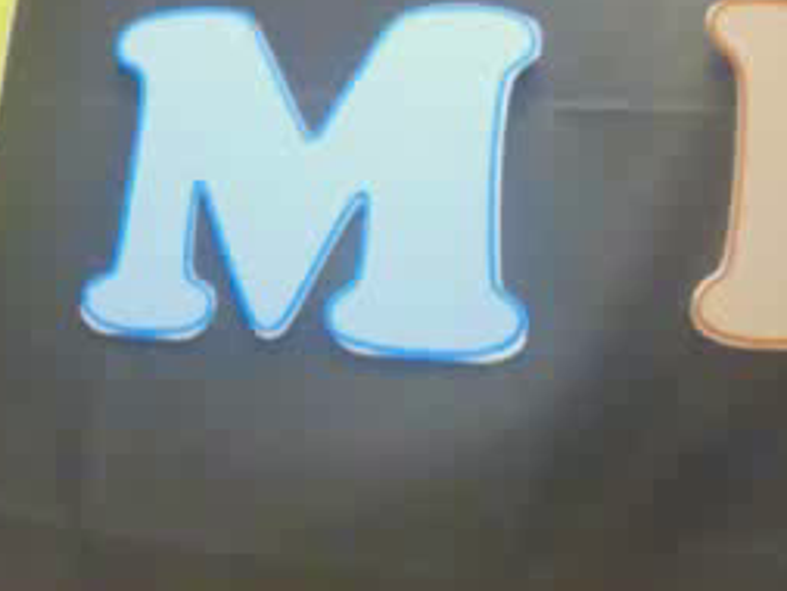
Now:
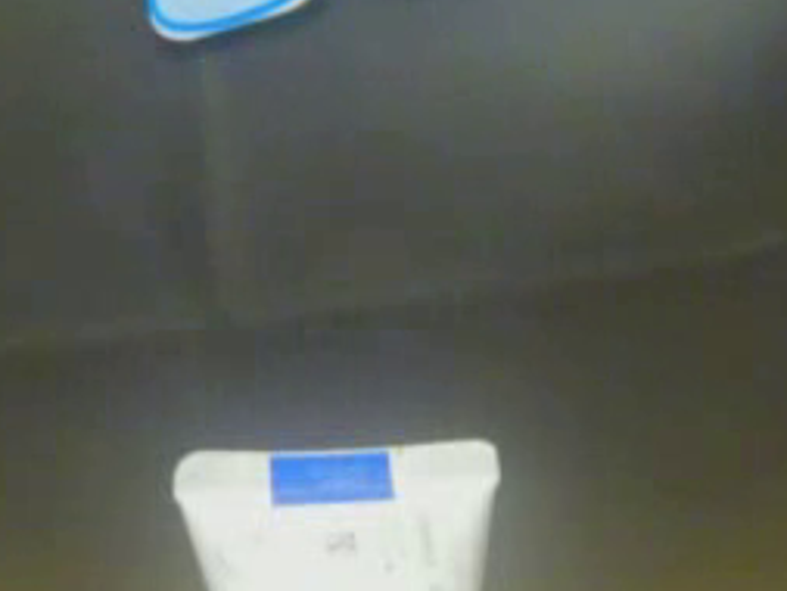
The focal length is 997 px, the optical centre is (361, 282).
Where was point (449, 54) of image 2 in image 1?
[272, 401]
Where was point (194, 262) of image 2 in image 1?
[60, 480]
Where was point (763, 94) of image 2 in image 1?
[453, 475]
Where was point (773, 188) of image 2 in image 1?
[441, 530]
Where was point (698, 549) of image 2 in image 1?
out of view
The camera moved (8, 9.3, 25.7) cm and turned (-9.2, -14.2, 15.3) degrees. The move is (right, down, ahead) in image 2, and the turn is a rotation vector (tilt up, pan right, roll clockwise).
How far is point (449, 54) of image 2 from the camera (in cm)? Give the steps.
Same point in image 1: (272, 401)
Lens distortion: too large to triangulate
Estimated depth ≈ 45.0 cm
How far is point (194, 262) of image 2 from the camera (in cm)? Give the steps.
Same point in image 1: (60, 480)
Lens distortion: too large to triangulate
Estimated depth ≈ 51.6 cm
